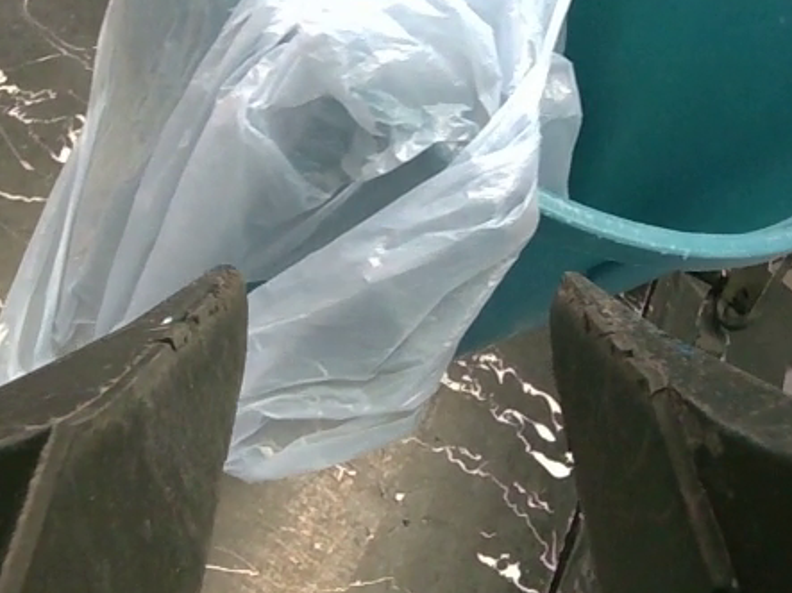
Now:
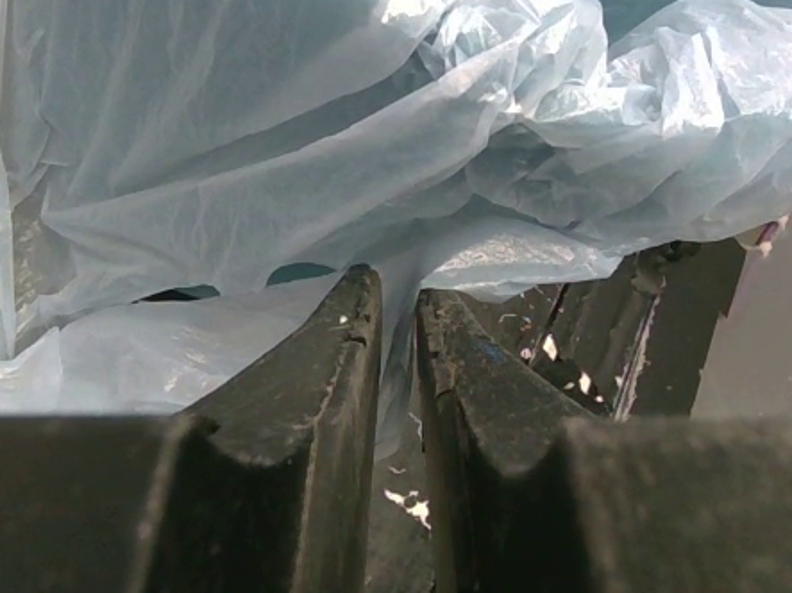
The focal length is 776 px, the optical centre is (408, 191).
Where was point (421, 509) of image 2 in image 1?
[514, 572]
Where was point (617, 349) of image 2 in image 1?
hidden
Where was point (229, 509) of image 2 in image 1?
on the gripper
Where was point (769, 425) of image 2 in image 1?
on the gripper
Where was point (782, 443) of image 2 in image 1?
on the gripper
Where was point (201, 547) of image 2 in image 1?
on the gripper
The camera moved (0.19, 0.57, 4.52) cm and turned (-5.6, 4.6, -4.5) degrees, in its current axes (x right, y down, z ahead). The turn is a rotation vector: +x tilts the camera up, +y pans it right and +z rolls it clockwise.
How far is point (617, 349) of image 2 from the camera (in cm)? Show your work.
In image 1: hidden, so can't triangulate
Depth ≈ 48.4 cm
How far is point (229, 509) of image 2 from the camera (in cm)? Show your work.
In image 1: it moves with the camera, so can't triangulate
Depth ≈ 4.4 cm
